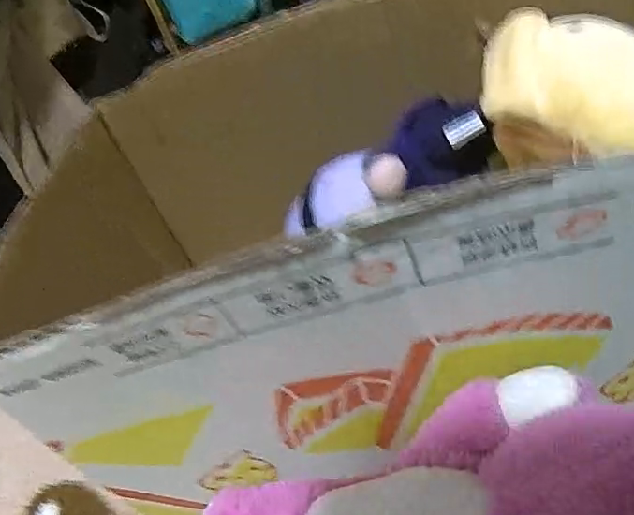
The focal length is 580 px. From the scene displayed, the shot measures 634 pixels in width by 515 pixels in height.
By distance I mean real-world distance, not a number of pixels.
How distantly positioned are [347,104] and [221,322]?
0.143 m

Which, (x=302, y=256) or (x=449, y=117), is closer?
(x=302, y=256)

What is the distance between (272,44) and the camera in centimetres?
22.1

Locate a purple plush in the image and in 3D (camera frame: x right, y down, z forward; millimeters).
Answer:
(395, 169), at (23, -27, 178)

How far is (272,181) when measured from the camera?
0.854ft

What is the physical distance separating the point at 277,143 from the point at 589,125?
0.142 meters

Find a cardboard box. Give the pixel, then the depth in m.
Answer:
(414, 301), 0.117 m

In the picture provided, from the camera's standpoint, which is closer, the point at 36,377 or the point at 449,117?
the point at 36,377

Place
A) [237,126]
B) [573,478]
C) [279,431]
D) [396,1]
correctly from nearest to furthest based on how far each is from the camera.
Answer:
[573,478] < [279,431] < [396,1] < [237,126]

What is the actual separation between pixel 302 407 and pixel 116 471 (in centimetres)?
7.0

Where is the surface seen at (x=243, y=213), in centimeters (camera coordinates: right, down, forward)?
(-3.5, -2.1, 27.1)

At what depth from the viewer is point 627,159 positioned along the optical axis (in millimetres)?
94

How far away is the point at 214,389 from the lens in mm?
140

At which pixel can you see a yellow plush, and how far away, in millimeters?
[620, 85], 132 millimeters

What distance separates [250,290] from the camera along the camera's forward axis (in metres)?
0.115

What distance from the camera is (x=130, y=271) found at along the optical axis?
246mm

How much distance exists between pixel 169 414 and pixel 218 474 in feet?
0.118

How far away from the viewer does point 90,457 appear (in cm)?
16.1

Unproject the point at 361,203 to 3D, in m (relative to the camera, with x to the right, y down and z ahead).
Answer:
(0.014, -0.017, 0.188)

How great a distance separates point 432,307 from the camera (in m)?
0.119
